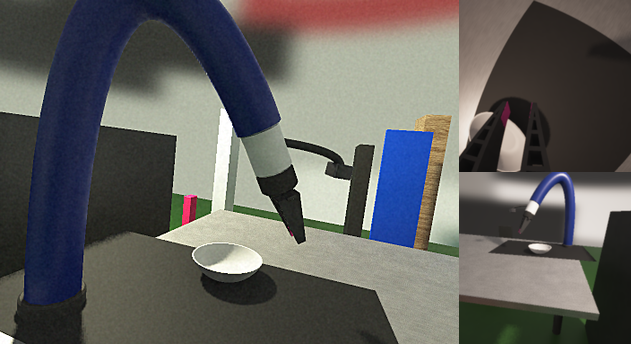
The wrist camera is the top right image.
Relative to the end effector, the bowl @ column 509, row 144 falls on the left.
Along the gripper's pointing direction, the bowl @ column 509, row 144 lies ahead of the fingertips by 1.8 inches.
